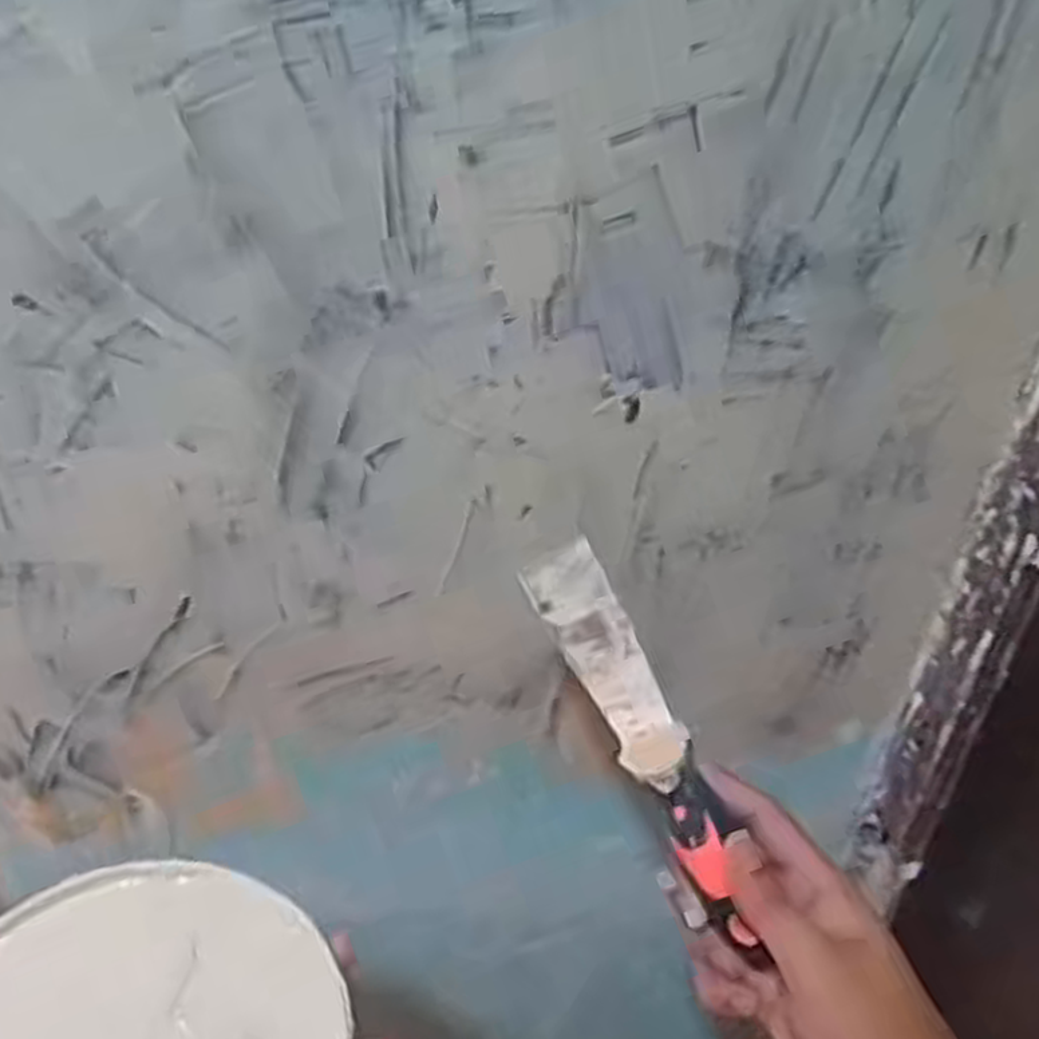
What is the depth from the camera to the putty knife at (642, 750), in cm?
45.9
